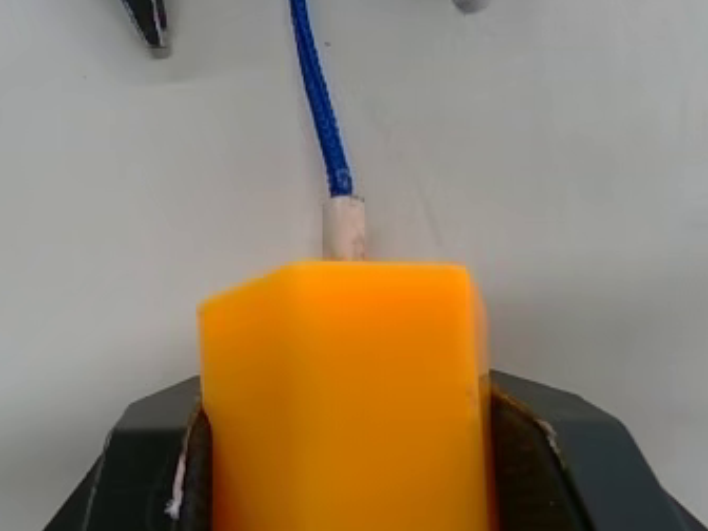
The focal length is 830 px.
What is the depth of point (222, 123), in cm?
11.0
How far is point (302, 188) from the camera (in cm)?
10.8
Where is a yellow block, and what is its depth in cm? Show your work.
Position in the image: (340, 365)
Edges: (212, 426), (484, 418)
Size in pixels = √((484 − 212)² + (426 − 418)²) = 272 px
Actual size ≈ 2.7 cm
Distance from the camera = focal length × actual size ÷ size in pixels = 830 × 2.7 ÷ 272 = 8.2 cm
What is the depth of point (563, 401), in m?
0.082
